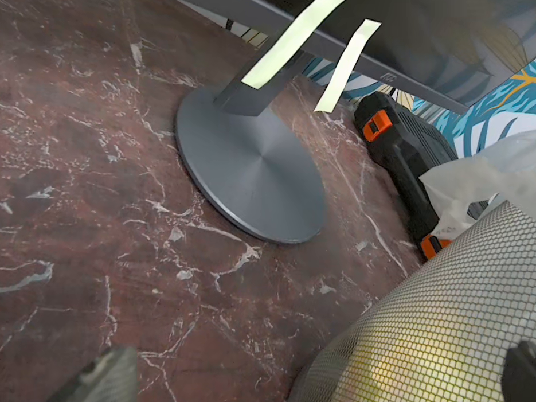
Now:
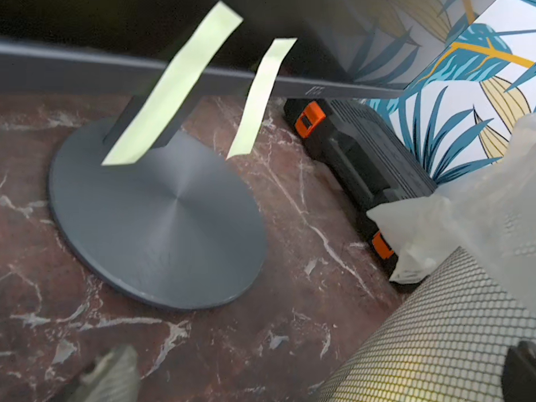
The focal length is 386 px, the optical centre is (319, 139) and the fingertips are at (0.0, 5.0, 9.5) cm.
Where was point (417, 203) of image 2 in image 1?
[462, 163]
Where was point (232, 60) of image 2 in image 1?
[333, 28]
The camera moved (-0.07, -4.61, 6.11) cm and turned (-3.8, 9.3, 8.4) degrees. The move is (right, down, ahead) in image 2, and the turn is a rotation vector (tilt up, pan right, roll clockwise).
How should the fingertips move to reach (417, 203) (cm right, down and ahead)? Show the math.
In image 1: (462, 163)
Lens distortion: small
With the camera's turn undone = (462, 163) rotated by (3.8, -9.3, -8.4) degrees = (394, 121)
Disparity in y = 121 − 203 = -82 px
Pixels from centre = 121 − 139 = -18 px
Depth = (focal length × move down − pixels from centre × move ahead) ÷ disparity = (386 × (-4.61) − (-18) × 6.11) ÷ (-82) = (-1779.46 − (-109.98)) ÷ (-82) = -1669.48 ÷ (-82) = 20.4 cm
Right of the camera ≈ 5.2 cm
Down from the camera ≈ 3.2 cm
Offset = (right, down, depth) − fingertips = (5.2, 3.2, 20.4) − (0.0, 5.0, 9.5) = (5.2, -1.8, 10.9) cm
Would closing now pinch that exact spot? no
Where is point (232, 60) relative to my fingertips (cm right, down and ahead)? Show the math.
In image 1: (333, 28)
Lens distortion: small, but non-square pixels can throw off triangulation
Estimated depth ≈ 17.9 cm
Right of the camera ≈ -4.0 cm
Down from the camera ≈ -3.4 cm
Offset = (right, down, depth) − fingertips = (-4.0, -3.4, 17.9) − (0.0, 5.0, 9.5) = (-4.0, -8.4, 8.4) cm
Would closing now pinch that exact spot? no
